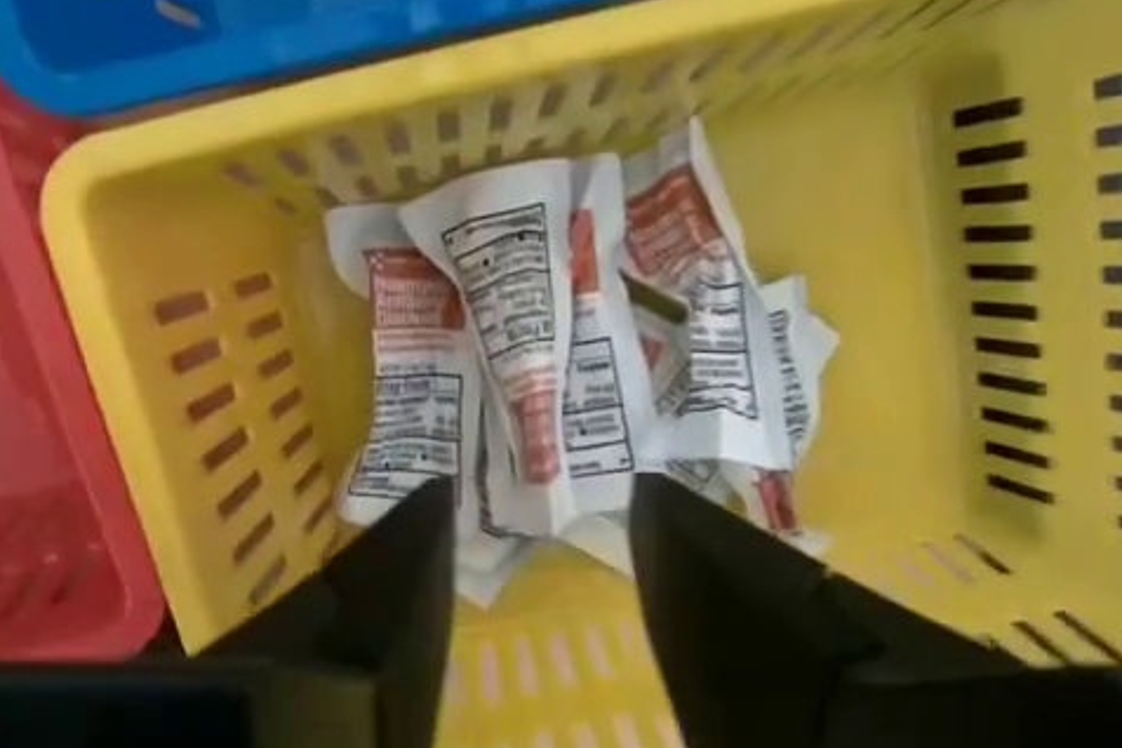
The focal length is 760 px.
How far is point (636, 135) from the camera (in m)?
0.13
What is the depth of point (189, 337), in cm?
10.4
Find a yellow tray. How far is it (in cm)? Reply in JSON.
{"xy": [951, 97], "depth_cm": 13.3}
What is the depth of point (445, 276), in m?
0.14
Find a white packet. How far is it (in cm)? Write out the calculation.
Pixel: (685, 243)
Opposite edges: (658, 141), (741, 460)
Apparent size = √((741 − 658)² + (460 − 141)²) = 330 px
Physical size ≈ 5.5 cm
Distance = focal length × physical size / apparent size = 760 × 5.5 / 330 = 12.7 cm
